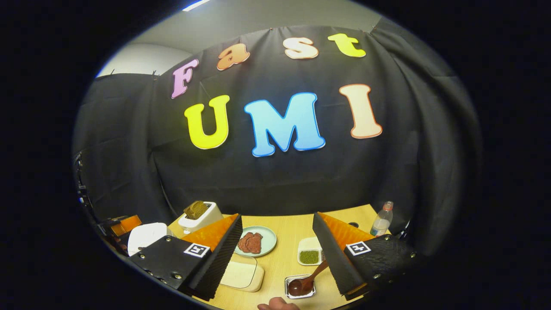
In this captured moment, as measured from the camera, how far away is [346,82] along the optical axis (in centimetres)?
50.7

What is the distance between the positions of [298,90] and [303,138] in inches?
10.22

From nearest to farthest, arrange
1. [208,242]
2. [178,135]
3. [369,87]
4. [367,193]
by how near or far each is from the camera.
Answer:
1. [208,242]
2. [369,87]
3. [367,193]
4. [178,135]

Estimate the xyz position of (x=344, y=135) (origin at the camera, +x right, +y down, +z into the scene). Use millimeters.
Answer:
(305, -111, 554)

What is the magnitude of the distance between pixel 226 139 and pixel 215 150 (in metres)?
0.095

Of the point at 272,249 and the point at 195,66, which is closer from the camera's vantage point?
the point at 272,249

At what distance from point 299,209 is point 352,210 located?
26.7 cm

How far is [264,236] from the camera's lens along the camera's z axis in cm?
48.5

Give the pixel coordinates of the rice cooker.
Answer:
(146,236)

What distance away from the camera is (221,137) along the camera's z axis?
2.164 ft

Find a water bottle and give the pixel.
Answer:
(382,219)

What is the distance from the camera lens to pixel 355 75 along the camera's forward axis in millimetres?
487

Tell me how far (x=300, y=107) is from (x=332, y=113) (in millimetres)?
146

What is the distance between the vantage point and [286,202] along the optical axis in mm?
655

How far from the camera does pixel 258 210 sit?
2.273ft

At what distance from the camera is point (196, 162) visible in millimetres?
713

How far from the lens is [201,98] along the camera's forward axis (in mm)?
646

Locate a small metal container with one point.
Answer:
(299, 294)

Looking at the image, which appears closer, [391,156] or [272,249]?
[272,249]

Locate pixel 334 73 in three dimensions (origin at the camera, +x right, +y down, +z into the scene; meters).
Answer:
(0.286, -0.467, 0.513)
